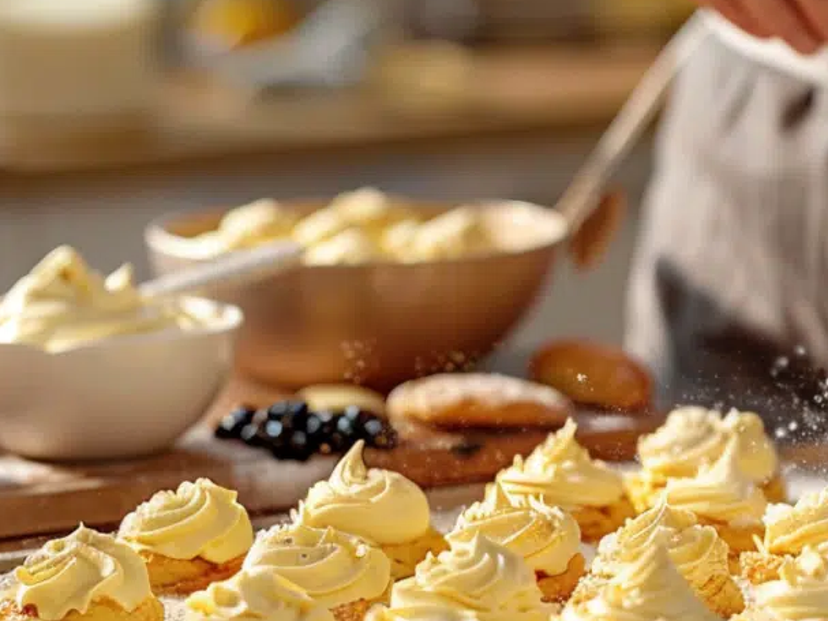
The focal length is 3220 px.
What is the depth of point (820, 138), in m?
1.605
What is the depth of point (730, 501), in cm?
133.8
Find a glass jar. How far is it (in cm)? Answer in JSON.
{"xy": [41, 3], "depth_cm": 234.1}
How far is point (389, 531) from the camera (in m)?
1.279
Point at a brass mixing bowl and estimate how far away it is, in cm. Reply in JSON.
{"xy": [377, 303], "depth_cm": 156.2}
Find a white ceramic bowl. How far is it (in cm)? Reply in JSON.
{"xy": [82, 384], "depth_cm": 139.4}
